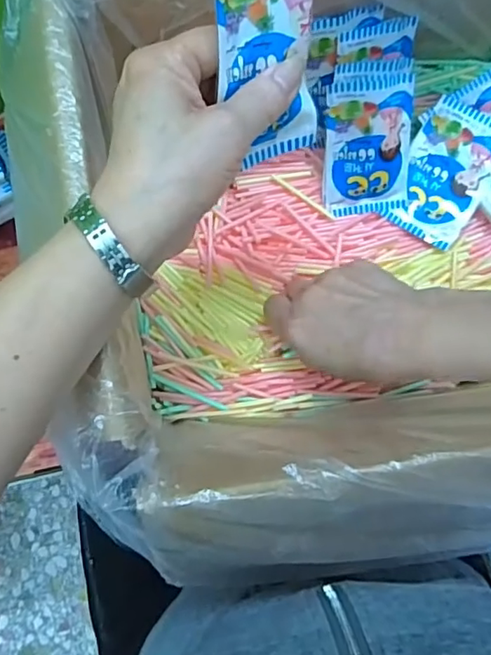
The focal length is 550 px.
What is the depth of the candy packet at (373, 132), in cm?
42.1
